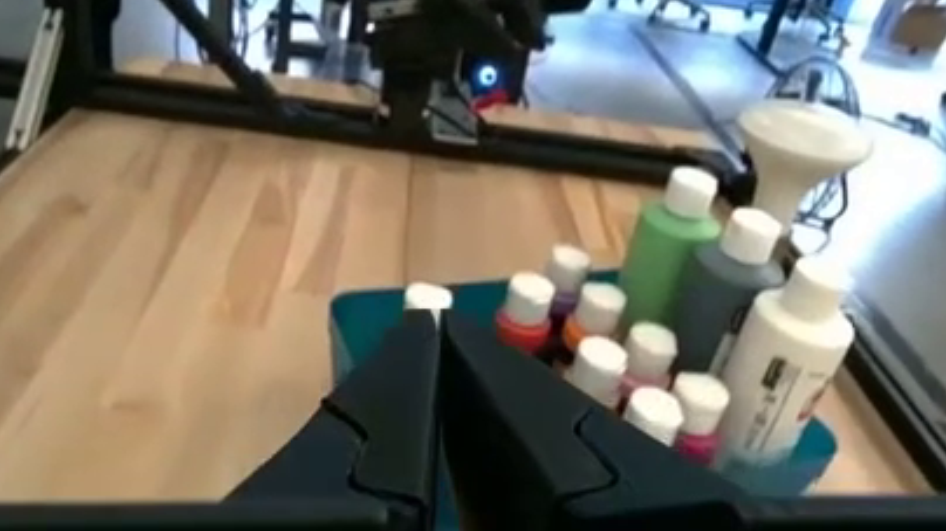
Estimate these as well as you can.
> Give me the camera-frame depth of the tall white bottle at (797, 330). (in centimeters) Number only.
38.1
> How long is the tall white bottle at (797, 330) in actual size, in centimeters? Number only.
11.6
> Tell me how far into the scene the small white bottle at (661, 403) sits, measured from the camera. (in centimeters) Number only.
37.4
